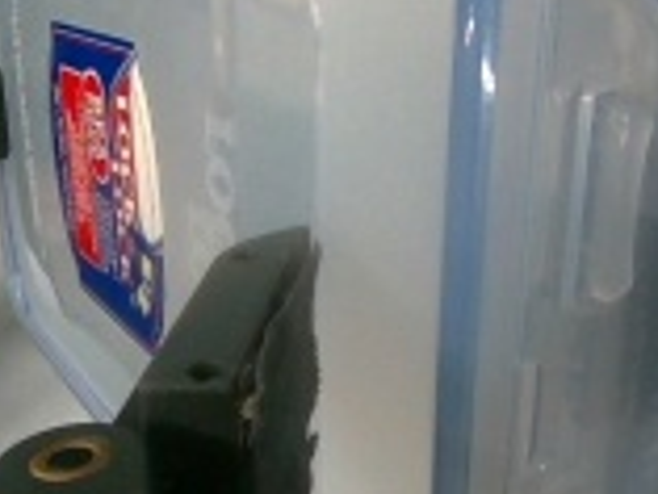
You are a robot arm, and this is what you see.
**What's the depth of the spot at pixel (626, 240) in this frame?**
about 8.0 centimetres

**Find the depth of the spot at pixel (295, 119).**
about 11.1 centimetres

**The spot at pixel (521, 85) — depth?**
about 7.4 centimetres

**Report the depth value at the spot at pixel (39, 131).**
about 22.1 centimetres

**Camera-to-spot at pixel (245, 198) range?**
about 13.8 centimetres

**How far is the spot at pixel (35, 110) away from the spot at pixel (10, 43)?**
about 1.8 centimetres

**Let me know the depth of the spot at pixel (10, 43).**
about 22.4 centimetres

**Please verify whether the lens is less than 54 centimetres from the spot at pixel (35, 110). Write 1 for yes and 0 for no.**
1

